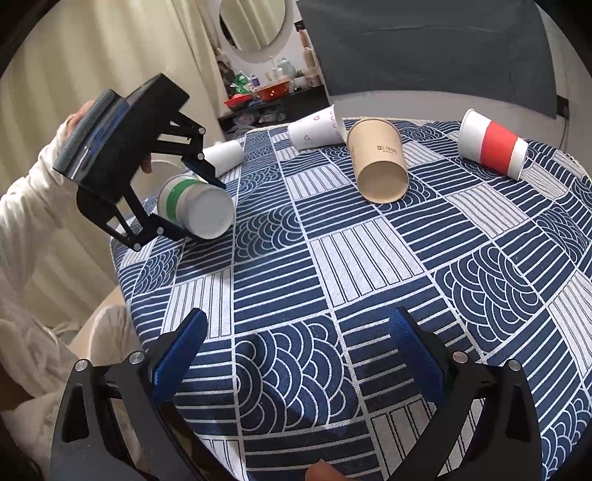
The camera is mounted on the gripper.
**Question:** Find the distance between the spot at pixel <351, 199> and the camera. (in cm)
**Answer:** The spot at pixel <351, 199> sits about 23.2 centimetres away.

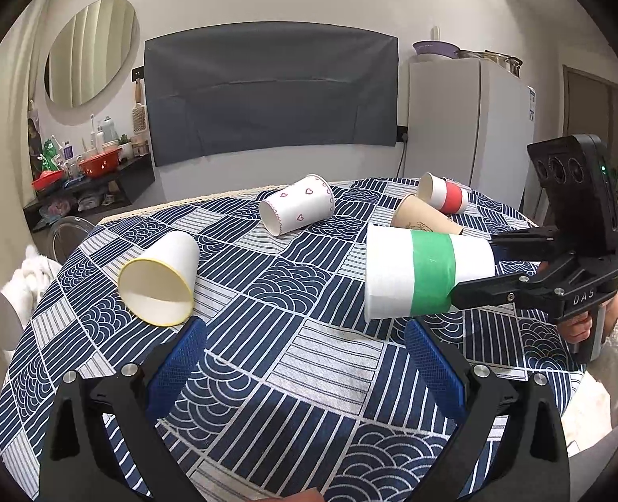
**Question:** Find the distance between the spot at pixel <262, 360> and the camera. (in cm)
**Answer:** The spot at pixel <262, 360> sits about 17.6 centimetres away.

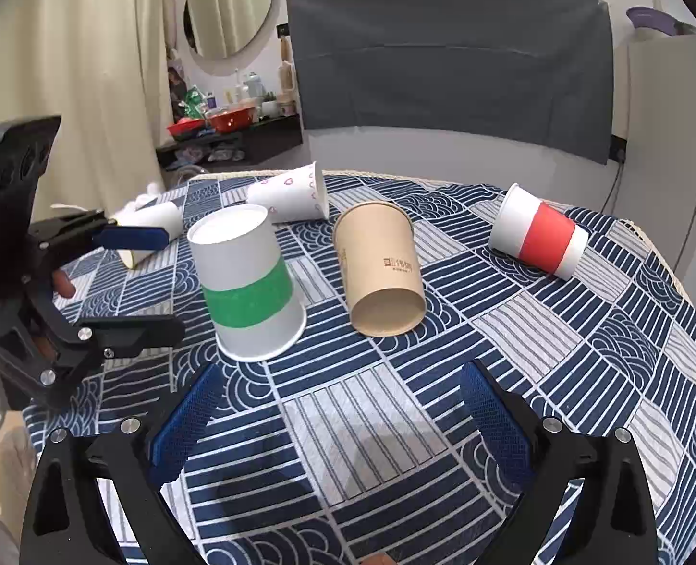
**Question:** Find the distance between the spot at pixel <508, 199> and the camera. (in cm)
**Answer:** The spot at pixel <508, 199> sits about 23.4 centimetres away.

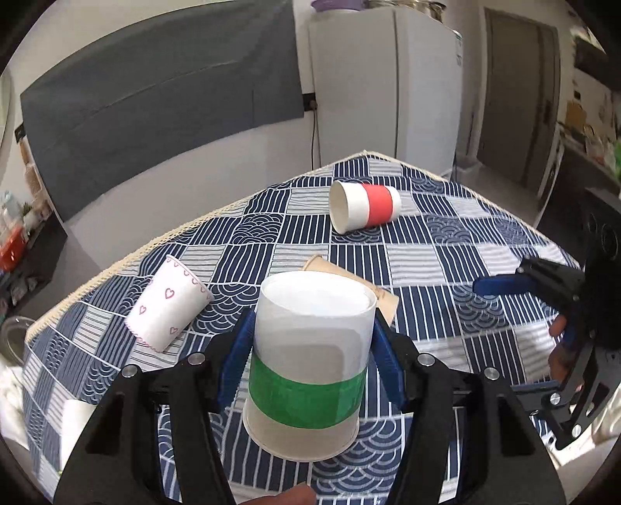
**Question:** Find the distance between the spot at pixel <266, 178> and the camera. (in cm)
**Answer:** The spot at pixel <266, 178> sits about 104.8 centimetres away.

